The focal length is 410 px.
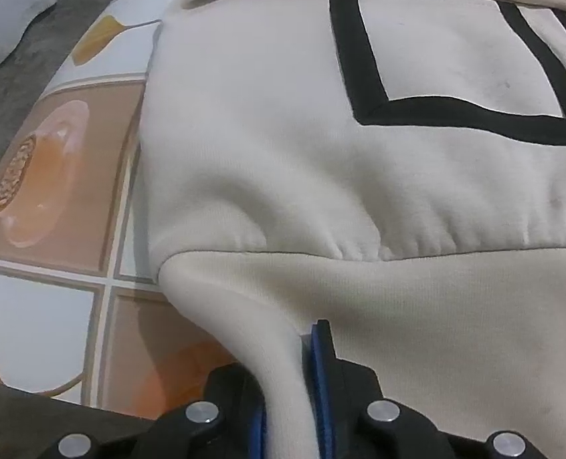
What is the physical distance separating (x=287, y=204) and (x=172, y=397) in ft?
0.240

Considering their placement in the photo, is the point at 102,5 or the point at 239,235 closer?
the point at 239,235

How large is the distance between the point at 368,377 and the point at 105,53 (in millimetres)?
203

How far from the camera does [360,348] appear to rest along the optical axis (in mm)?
119

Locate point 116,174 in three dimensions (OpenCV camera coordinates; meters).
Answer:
(-0.067, -0.022, 0.154)

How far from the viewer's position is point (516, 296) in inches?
4.57

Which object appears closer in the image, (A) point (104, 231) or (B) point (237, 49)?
(A) point (104, 231)

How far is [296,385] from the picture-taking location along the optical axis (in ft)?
0.291

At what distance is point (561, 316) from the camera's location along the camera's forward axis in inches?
4.42

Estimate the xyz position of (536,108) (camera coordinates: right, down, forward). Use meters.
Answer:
(0.114, -0.055, 0.154)

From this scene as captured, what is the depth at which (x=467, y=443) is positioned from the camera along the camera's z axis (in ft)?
0.225

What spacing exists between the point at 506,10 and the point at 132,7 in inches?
9.12

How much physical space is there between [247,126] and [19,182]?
107mm

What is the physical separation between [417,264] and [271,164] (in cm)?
6.0

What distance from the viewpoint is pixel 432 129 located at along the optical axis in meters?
0.146

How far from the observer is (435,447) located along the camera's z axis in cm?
6.4

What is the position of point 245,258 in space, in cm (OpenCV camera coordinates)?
(-1.2, 0.9, 12.7)

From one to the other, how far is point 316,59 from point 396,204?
83 mm

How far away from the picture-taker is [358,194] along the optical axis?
0.137 metres

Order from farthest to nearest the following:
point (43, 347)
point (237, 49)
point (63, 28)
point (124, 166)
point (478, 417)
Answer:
point (63, 28) → point (237, 49) → point (124, 166) → point (43, 347) → point (478, 417)

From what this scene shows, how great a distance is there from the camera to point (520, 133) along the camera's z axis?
146 mm

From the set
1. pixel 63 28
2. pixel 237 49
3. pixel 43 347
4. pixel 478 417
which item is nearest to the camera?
pixel 478 417
